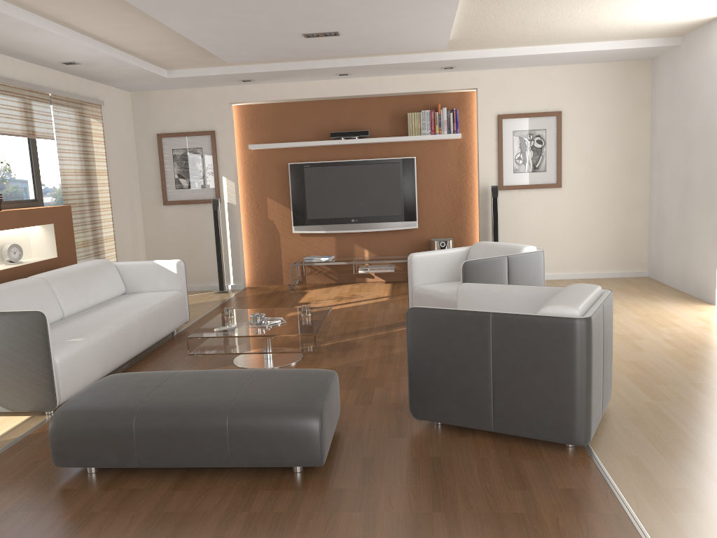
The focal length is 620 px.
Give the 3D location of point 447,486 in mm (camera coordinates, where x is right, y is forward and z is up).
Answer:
(381, 2674, -936)

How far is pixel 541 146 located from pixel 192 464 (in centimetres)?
585

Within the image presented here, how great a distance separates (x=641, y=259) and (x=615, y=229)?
0.48 metres

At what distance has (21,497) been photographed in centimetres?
276

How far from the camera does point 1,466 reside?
3084mm

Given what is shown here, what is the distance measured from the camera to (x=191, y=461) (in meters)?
2.82

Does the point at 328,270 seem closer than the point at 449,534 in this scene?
No

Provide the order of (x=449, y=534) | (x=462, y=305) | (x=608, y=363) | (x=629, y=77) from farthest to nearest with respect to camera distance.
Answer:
(x=629, y=77), (x=462, y=305), (x=608, y=363), (x=449, y=534)

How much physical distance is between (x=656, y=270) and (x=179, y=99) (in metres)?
6.03

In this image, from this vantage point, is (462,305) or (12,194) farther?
(12,194)

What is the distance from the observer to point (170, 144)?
7711 millimetres

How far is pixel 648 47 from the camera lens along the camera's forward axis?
6343 millimetres

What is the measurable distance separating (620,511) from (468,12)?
3.91m

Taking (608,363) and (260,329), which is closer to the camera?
(608,363)

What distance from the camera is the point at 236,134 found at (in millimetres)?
7880

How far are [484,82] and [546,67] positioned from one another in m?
0.73

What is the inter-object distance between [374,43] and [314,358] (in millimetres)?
2862

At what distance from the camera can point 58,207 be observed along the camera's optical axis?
586cm

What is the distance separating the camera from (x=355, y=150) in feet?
25.5

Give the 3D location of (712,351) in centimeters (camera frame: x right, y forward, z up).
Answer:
(251, 440, -58)

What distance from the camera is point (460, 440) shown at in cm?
313

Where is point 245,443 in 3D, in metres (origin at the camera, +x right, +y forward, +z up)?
(-0.50, 2.77, -0.78)

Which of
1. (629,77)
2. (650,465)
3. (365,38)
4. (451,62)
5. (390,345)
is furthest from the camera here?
(629,77)
